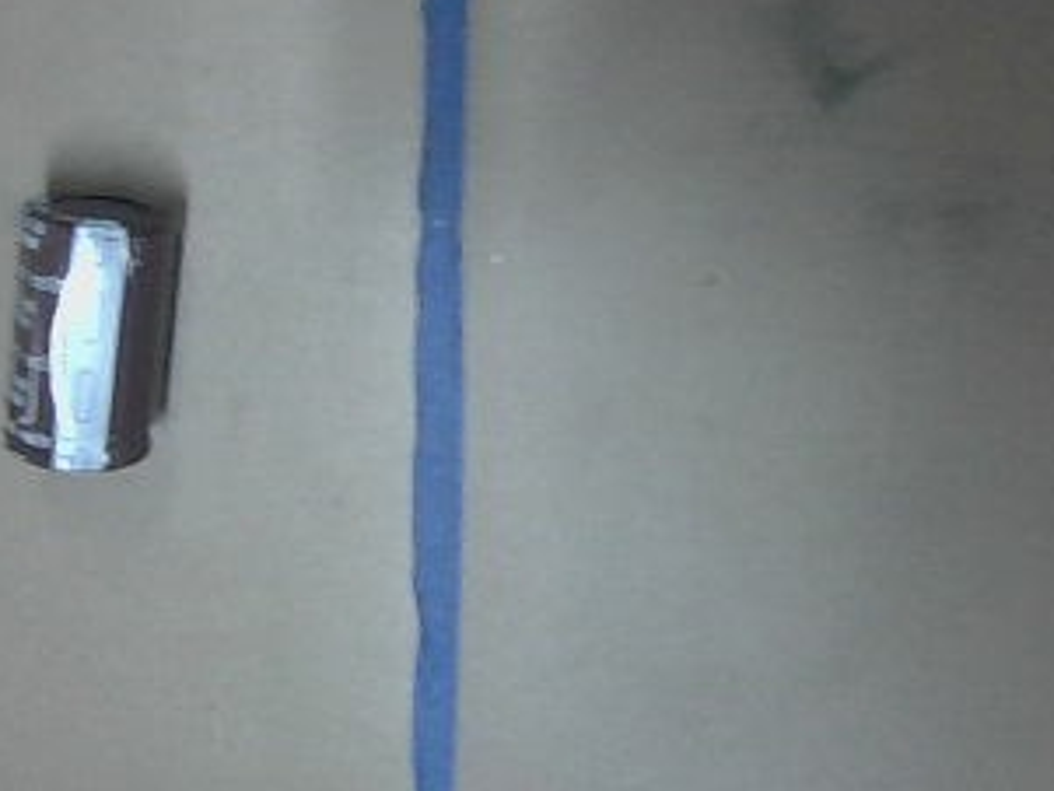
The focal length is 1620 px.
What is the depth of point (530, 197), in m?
0.336
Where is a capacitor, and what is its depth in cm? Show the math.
Location: (92, 316)
Opposite edges: (84, 469), (102, 196)
Size in pixels = √((102 − 84)² + (469 − 196)²) = 274 px
Physical size ≈ 5.5 cm
Depth = focal length × physical size ÷ size in pixels = 1620 × 5.5 ÷ 274 = 32.5 cm
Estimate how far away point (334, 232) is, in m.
0.340
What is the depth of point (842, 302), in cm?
33.9
